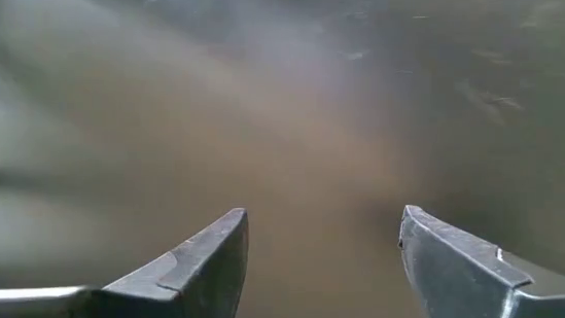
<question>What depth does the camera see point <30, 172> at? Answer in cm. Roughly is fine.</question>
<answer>approx. 35 cm</answer>
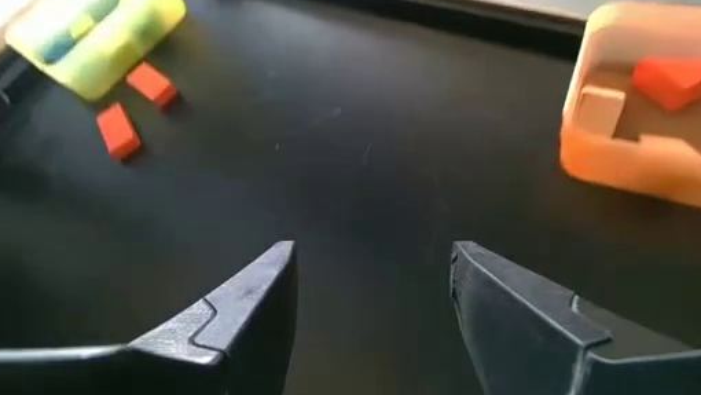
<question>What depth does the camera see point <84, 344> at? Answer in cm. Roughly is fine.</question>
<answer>approx. 38 cm</answer>
